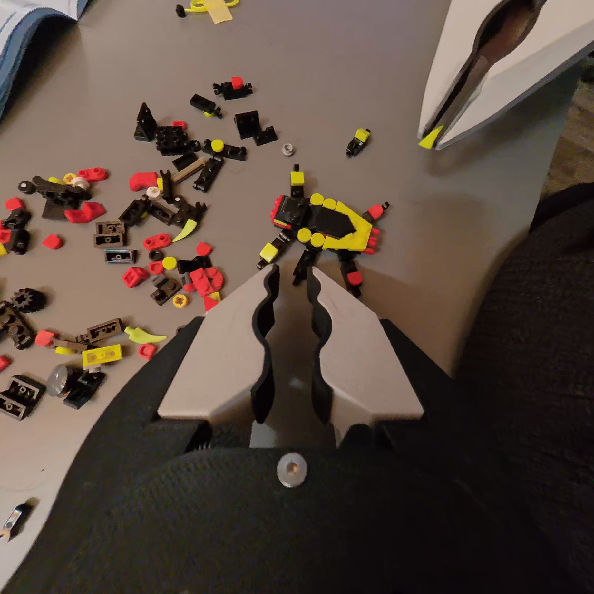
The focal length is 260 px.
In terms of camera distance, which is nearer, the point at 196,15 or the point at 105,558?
the point at 105,558

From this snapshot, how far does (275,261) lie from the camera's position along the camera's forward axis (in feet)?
0.54

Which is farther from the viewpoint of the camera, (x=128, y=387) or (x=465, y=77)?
(x=465, y=77)

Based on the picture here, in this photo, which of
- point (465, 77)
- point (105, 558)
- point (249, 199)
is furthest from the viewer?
point (249, 199)

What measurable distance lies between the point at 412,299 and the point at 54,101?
27.4 cm

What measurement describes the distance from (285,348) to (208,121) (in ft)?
0.55

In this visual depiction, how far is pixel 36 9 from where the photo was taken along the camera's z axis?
0.17 m

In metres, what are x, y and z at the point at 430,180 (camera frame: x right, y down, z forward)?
(0.098, -0.086, 0.189)

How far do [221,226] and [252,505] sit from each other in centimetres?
15.1

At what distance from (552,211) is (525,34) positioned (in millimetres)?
149

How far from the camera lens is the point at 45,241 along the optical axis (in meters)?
0.15

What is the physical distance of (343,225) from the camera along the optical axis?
149mm

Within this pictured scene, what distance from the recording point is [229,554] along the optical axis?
4.1 centimetres

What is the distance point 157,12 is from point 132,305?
23.5cm

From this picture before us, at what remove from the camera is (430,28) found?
22.4 cm

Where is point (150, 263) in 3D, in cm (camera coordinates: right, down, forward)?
(-8.7, -2.0, 15.3)

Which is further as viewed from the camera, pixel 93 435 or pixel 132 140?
pixel 132 140

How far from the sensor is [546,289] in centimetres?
13.2

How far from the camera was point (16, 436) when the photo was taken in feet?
0.43

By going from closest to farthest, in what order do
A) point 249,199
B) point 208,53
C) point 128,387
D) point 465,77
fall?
point 128,387 → point 465,77 → point 249,199 → point 208,53

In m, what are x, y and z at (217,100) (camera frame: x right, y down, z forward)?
(-0.058, -0.144, 0.187)

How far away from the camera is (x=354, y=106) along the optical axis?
0.20 m

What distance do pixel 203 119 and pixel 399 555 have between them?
23.3 cm
